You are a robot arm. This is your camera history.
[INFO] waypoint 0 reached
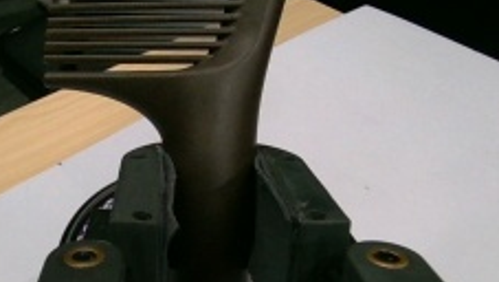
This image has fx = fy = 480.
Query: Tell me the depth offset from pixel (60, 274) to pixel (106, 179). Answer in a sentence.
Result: Pixel (106, 179) is farther by 25.4 centimetres.
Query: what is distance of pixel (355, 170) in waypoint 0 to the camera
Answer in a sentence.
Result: It's about 36.1 centimetres away.
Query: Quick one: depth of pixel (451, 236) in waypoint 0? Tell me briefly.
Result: Roughly 32.9 centimetres.
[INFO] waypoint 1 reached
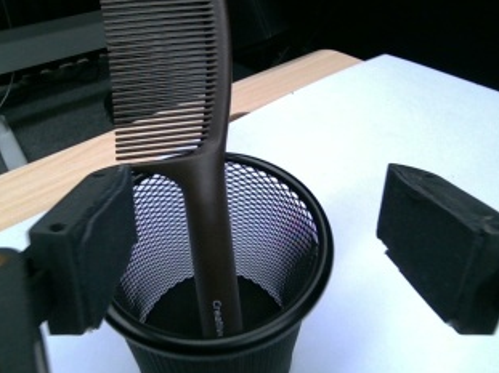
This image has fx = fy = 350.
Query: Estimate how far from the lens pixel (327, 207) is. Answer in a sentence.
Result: The camera is 27.1 centimetres from pixel (327, 207).
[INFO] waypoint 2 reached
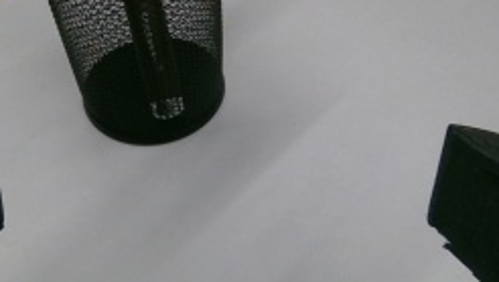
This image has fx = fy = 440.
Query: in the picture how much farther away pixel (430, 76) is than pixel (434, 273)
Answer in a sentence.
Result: Pixel (430, 76) is farther by 7.2 centimetres.
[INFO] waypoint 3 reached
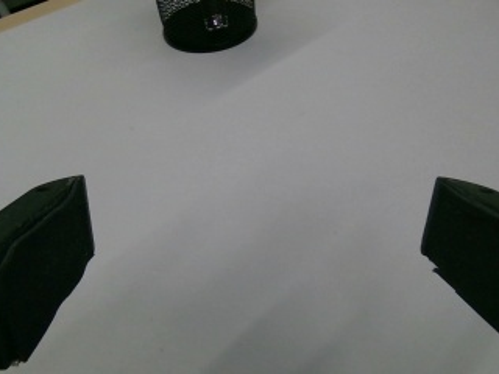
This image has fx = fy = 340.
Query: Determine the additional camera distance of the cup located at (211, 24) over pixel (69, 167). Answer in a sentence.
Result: I'd say 5.9 centimetres.
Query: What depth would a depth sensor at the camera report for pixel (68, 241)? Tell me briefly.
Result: Approximately 7.9 centimetres.
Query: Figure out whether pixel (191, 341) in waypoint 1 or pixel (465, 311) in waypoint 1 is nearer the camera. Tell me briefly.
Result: Pixel (465, 311) in waypoint 1, it seems.
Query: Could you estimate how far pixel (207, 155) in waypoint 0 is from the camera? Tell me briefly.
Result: Roughly 9.3 centimetres from the viewpoint.
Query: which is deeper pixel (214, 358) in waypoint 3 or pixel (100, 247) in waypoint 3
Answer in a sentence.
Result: It's pixel (100, 247) in waypoint 3.
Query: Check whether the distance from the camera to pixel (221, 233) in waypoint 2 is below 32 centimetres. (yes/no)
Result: Yes.
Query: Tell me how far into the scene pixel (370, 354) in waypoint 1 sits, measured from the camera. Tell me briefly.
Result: About 19.2 centimetres from the camera.
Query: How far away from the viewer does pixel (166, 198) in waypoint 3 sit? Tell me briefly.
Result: 18.2 centimetres, roughly.
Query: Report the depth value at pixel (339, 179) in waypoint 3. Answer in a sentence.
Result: I'd say 18.4 centimetres.
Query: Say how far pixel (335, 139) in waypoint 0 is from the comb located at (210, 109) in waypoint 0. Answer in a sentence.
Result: That's roughly 30.2 centimetres.
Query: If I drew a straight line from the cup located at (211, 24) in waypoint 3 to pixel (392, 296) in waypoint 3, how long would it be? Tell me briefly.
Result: 22.5 centimetres
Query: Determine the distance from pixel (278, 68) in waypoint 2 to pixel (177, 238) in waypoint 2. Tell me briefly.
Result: Looks like 12.4 centimetres.
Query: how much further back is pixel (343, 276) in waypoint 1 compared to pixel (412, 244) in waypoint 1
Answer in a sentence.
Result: It's 13.6 centimetres farther away.
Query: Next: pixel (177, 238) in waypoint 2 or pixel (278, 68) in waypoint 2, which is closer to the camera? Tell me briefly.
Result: Pixel (177, 238) in waypoint 2, I think.
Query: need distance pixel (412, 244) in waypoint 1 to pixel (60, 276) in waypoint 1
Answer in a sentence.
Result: That's roughly 8.3 centimetres.
